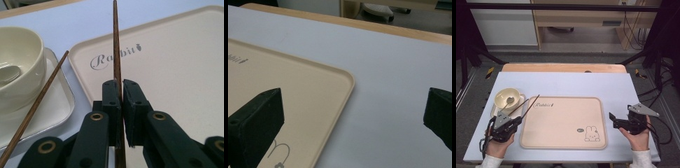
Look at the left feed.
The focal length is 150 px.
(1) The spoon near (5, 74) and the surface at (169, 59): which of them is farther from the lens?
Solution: The surface at (169, 59) is further away.
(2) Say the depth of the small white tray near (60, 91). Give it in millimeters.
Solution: Its depth is about 211 mm.
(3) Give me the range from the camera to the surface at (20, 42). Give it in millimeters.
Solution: Close to 204 mm.
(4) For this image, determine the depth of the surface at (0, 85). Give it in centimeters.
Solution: Roughly 19 cm.
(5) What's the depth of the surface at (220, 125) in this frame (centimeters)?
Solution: The surface at (220, 125) sits about 19 cm away.
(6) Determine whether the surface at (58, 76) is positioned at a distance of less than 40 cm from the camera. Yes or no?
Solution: yes
